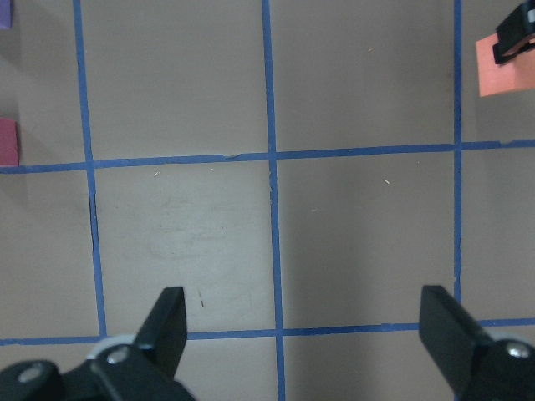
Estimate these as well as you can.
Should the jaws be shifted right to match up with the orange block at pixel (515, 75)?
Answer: yes
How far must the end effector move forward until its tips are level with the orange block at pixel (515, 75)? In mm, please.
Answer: Still 243 millimetres.
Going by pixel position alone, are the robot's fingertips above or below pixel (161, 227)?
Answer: In the frame, the robot's fingertips are below pixel (161, 227).
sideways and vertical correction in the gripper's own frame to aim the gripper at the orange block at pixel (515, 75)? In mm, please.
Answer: It's 212 millimetres right and 110 millimetres up.
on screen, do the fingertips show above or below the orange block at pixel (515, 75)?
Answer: In the photo, the fingertips are below the orange block at pixel (515, 75).
